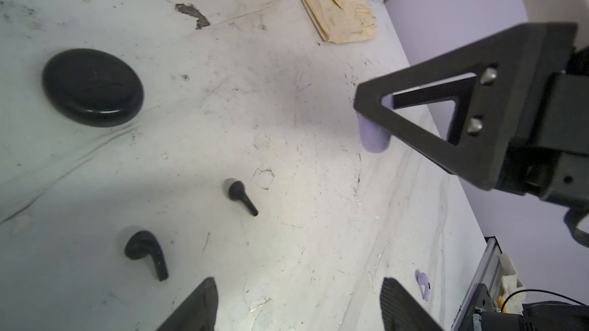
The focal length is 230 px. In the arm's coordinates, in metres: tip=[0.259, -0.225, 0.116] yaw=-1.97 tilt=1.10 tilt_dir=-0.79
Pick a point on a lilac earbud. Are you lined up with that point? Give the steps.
Lilac earbud: pixel (422, 278)
Where the gripper would land if it went straight down: (216, 296)
Offset right in the image: about 0.282 m
Offset up in the image: about 0.018 m
Image right, in the arm's axes = (cos(yaw), sin(yaw)) = (cos(-1.97), sin(-1.97)) = (-0.389, -0.921)
Image up, in the arm's axes = (-sin(yaw), cos(yaw)) = (0.921, -0.389)
Move = offset right * image right + offset up * image up = 0.282 * (-0.389, -0.921) + 0.018 * (0.921, -0.389) = (-0.093, -0.267) m
New position = tip + move = (0.259, -0.225) + (-0.093, -0.267) = (0.166, -0.492) m
Length of the move = sqrt((-0.093)^2 + (-0.267)^2) = 0.283 m
Lined up (within 0.02 m)? 0.283 >= 0.02, so no
